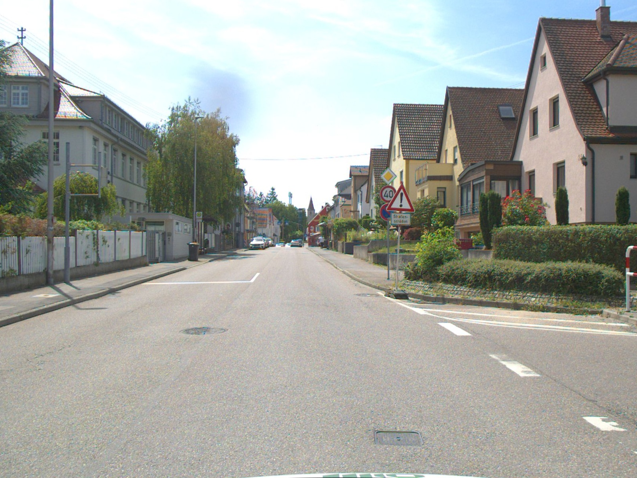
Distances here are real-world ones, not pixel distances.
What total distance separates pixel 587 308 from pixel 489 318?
257cm

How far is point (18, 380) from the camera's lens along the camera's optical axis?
7.04m

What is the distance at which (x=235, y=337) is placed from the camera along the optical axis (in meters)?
9.58

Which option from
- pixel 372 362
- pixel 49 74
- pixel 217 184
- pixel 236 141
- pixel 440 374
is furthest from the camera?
pixel 236 141

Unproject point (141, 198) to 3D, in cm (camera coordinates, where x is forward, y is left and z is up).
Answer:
(5641, 1535, 339)

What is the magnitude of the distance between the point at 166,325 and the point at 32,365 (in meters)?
3.35

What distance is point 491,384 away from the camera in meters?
6.64

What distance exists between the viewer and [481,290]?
1597 centimetres

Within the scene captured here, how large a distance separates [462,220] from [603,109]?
454 inches

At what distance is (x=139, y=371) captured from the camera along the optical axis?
7.25 m

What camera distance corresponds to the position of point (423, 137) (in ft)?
193

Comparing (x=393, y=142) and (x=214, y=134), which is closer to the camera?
(x=214, y=134)

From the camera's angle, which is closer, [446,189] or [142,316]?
[142,316]

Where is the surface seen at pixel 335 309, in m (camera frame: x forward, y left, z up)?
(13.58, -0.37, -1.42)

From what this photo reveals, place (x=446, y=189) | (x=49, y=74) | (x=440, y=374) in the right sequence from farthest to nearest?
1. (x=446, y=189)
2. (x=49, y=74)
3. (x=440, y=374)

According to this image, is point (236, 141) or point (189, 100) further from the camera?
point (236, 141)

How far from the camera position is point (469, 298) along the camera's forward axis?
15.6 m

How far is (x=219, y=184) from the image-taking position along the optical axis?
50.0 metres

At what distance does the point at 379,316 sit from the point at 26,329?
6261mm

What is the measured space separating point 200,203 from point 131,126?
32.4ft

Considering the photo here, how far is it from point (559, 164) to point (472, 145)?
15.0 meters

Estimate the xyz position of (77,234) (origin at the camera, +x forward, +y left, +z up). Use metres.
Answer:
(22.64, 8.37, 0.14)

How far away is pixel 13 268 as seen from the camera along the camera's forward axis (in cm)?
1732
